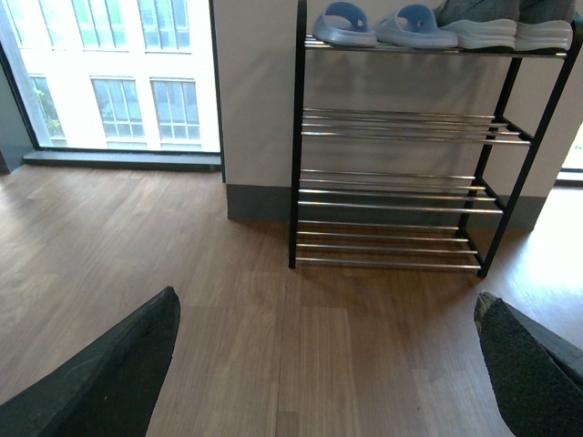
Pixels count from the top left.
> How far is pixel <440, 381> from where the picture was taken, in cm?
Roughly 66.7 cm.
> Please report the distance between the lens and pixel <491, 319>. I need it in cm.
Roughly 9.0 cm.
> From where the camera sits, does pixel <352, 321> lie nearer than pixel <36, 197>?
Yep.
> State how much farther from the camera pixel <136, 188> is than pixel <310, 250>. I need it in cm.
Roughly 33.5 cm.
